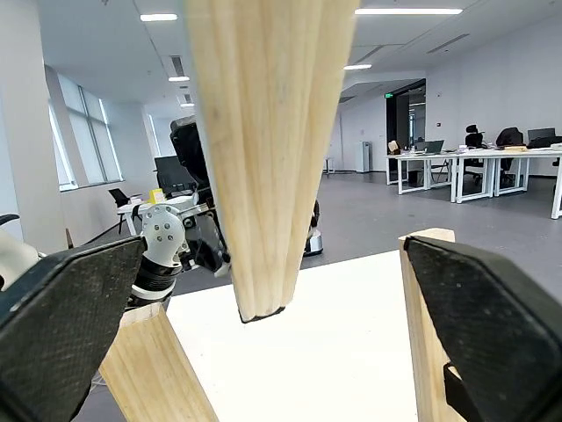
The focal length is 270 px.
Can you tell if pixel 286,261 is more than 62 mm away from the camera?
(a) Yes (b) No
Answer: a
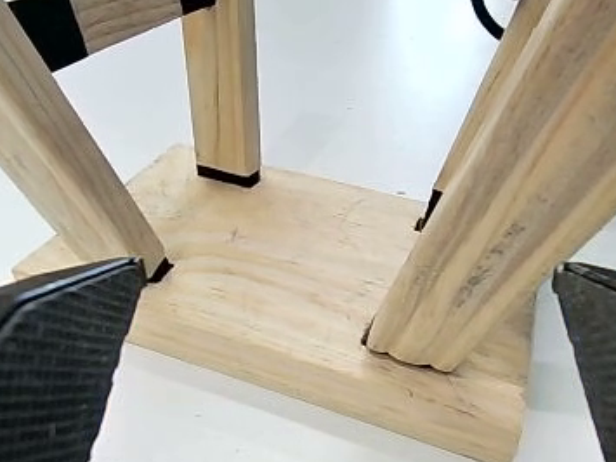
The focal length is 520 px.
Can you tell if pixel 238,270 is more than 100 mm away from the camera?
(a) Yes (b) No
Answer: a
